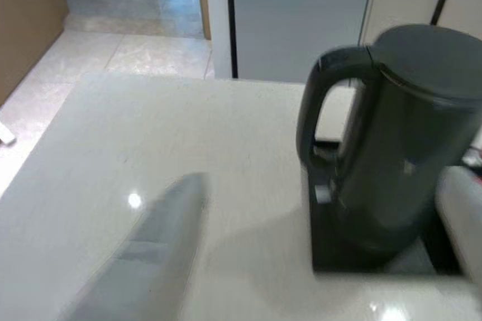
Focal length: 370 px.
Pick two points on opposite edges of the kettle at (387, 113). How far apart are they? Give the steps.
Physical span ≈ 25.5 cm
Endpoints: (330, 212), (438, 27)
Apparent span = sqrt((438 - 330)^2 + (212 - 27)^2) = 214 px
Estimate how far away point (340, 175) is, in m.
0.46
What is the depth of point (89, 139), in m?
0.60
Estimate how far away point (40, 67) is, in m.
2.33
